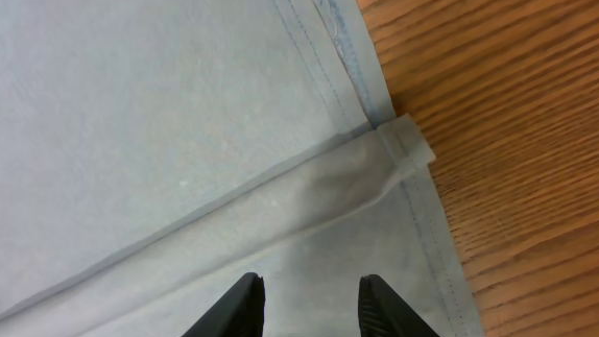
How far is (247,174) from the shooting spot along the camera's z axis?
176mm

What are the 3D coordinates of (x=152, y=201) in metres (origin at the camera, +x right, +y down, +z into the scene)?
(-0.081, 0.018, 0.189)

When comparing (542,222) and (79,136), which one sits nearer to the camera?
(542,222)

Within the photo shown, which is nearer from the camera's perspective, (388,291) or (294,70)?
(388,291)

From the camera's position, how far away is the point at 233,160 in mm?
175

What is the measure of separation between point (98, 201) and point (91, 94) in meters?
0.060

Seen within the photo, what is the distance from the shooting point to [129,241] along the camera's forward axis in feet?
0.652

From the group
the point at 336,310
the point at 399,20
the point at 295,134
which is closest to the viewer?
the point at 399,20

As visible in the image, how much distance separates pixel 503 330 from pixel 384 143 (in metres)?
0.122

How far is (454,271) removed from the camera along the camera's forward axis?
0.172 meters

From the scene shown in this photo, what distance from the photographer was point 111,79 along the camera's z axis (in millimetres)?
174

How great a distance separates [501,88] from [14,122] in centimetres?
25.0

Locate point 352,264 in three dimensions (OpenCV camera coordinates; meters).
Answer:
(0.028, 0.051, 0.181)

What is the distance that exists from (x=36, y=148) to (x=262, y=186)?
0.428 feet

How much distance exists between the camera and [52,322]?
22.6cm

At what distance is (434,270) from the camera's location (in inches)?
6.85

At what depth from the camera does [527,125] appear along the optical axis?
0.486 ft

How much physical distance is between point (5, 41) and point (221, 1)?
0.118 m

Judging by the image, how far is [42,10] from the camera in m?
0.170

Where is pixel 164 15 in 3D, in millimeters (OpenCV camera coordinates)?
(-64, -72, 161)

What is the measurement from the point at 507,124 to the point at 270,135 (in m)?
0.110

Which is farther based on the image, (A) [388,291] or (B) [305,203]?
(B) [305,203]

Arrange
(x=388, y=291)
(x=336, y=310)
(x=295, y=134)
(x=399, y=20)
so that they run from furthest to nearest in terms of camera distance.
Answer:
(x=336, y=310), (x=295, y=134), (x=399, y=20), (x=388, y=291)
